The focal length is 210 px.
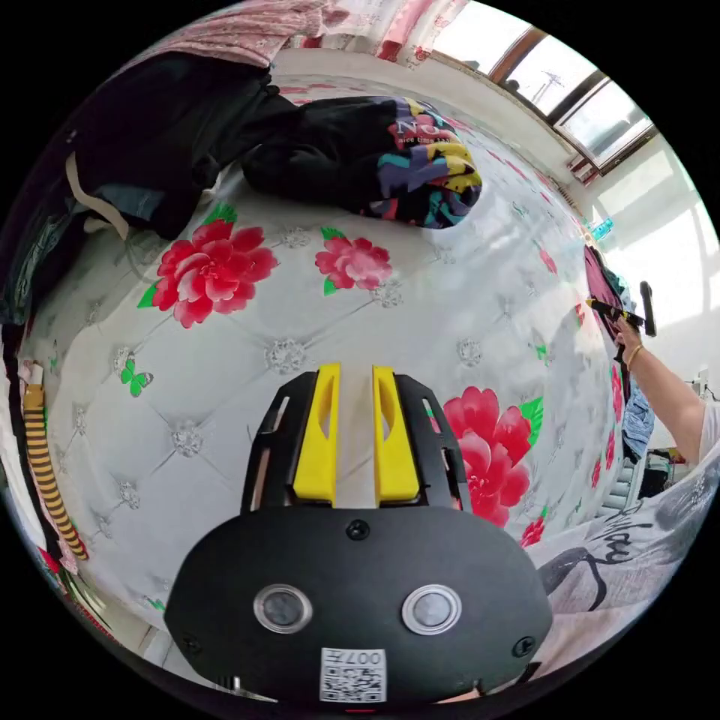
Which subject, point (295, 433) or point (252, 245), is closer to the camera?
point (295, 433)

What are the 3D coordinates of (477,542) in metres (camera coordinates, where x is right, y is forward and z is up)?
(0.031, 0.040, -0.048)

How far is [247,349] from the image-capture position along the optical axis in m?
0.172

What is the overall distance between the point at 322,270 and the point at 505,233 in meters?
0.383

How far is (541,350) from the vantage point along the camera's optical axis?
26.2cm

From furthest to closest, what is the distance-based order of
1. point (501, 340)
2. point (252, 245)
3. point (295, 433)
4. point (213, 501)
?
point (501, 340) → point (252, 245) → point (213, 501) → point (295, 433)

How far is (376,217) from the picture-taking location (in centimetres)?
22.9

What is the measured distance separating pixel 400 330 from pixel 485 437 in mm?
154

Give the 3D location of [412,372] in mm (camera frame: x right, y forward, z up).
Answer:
(47, 201, -5)

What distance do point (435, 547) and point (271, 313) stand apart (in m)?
0.200

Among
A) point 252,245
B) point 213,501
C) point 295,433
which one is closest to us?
point 295,433

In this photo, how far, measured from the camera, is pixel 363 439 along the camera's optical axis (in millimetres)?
179

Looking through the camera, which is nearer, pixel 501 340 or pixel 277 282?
pixel 277 282

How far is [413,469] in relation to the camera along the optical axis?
6.8 centimetres

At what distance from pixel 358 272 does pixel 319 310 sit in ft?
0.205

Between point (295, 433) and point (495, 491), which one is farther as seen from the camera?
point (495, 491)

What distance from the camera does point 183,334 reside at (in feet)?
0.521

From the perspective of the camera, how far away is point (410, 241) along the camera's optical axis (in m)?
0.239

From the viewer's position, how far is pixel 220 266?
17.8cm

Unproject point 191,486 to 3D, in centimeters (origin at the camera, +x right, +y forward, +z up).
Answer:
(-15.5, 13.5, -10.8)

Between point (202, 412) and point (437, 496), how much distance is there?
18.9 cm

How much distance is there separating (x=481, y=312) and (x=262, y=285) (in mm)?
257

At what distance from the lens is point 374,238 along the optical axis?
0.742 feet
